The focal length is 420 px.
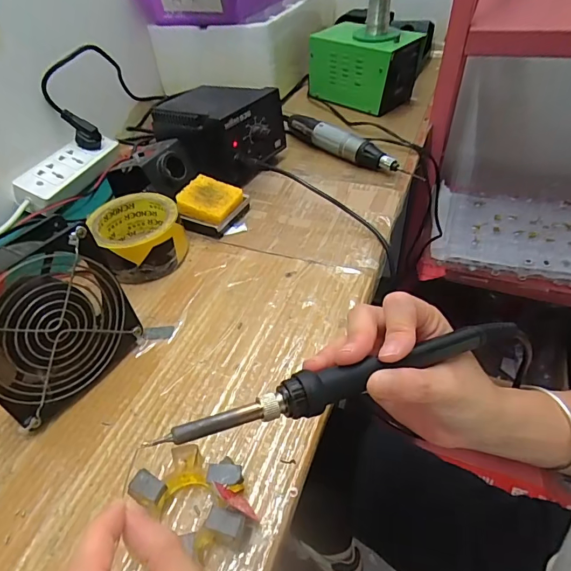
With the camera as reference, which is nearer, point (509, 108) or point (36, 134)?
point (36, 134)

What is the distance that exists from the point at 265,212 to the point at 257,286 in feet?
0.422

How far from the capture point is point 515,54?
57.4 centimetres

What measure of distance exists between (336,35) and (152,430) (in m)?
0.653

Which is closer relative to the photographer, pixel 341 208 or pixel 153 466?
pixel 153 466

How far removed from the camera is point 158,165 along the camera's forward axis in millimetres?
478

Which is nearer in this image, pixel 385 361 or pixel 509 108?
pixel 385 361

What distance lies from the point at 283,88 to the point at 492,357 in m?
0.786

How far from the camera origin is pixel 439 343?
0.770 feet

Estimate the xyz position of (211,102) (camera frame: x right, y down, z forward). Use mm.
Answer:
(-105, -253, 589)

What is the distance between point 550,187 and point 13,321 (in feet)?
3.193

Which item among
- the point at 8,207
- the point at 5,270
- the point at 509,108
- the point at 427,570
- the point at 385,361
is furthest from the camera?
the point at 509,108

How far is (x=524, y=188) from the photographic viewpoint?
0.895 m

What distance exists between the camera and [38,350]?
0.957ft

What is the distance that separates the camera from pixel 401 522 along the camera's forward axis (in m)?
0.486

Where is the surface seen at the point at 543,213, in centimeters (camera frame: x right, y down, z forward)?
(46.7, -13.0, 81.0)

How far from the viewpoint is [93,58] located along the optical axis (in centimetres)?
56.8

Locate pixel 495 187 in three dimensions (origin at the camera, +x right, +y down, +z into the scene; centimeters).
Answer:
(42.2, -19.7, 89.6)

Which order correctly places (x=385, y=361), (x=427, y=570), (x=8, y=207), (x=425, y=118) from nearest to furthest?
(x=385, y=361) → (x=427, y=570) → (x=8, y=207) → (x=425, y=118)

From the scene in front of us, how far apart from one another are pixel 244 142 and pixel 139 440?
15.13 inches

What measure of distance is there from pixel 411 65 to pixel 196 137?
37.1cm

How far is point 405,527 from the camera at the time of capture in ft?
1.587

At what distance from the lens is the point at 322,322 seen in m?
0.384
